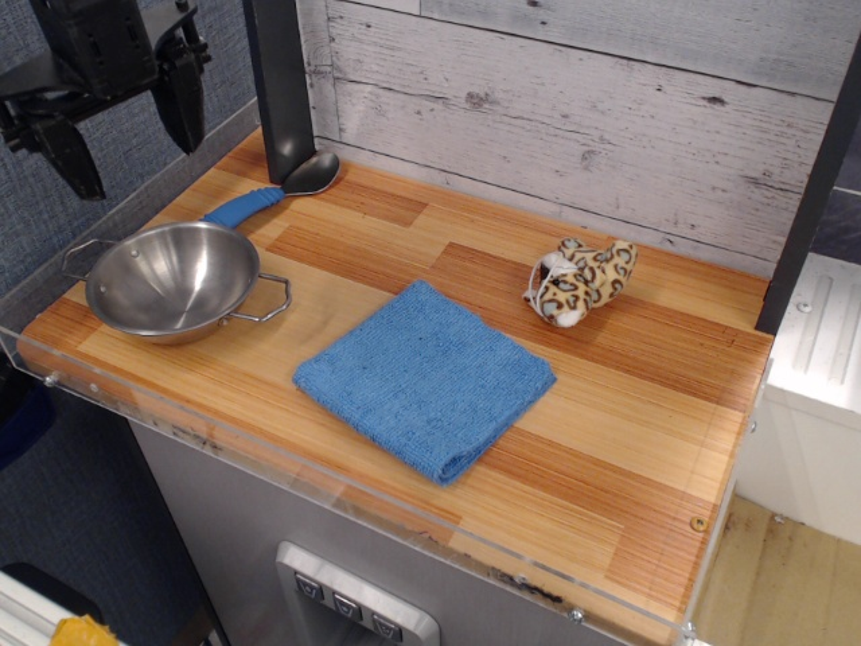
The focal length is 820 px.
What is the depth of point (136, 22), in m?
0.33
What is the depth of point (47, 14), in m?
0.33
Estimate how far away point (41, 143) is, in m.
0.36
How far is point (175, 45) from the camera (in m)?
0.38
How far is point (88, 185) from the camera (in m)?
0.38
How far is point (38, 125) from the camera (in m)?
0.35
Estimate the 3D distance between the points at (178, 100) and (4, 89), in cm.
7.4
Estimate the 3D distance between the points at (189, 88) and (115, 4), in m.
0.07
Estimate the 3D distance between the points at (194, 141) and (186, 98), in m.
0.02
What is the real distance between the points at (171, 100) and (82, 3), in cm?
8.3
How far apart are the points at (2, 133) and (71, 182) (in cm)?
3.5
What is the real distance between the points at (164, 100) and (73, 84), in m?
0.06
